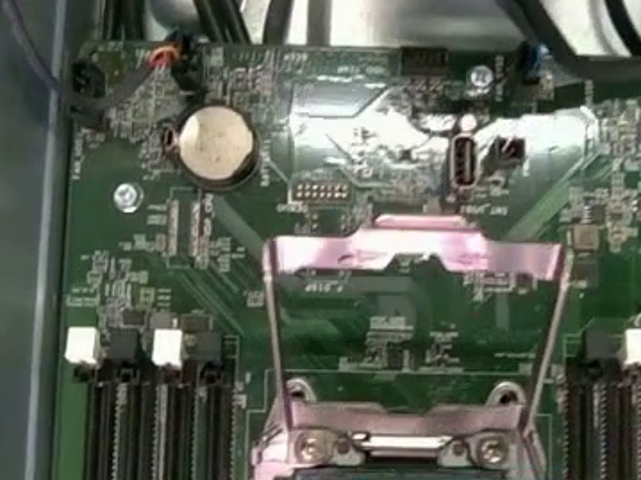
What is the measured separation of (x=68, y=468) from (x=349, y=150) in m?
0.11

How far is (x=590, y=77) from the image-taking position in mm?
183

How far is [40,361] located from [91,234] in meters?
0.04

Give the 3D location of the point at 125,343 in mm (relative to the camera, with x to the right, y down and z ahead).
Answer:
(-46, 25, 173)

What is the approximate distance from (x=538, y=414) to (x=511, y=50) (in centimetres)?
10.1

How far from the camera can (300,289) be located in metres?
0.19

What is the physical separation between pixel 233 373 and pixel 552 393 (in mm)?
84

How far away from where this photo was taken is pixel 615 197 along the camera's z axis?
0.19 metres

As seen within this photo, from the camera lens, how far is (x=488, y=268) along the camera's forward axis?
0.608ft

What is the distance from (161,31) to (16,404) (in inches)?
4.54

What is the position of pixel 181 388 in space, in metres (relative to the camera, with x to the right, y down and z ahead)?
(-0.035, 0.038, 0.183)

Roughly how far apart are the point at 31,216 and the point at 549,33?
0.13 m

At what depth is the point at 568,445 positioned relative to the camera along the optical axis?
177mm

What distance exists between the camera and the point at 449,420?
0.18 m

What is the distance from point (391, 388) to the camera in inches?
7.25

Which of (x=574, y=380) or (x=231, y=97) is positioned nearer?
(x=574, y=380)

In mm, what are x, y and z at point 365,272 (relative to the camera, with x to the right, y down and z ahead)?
(12, 9, 190)

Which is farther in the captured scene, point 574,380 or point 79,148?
point 79,148

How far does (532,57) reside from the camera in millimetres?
177

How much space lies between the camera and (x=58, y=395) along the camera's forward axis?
7.36 inches

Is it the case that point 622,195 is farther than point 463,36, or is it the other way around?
point 463,36
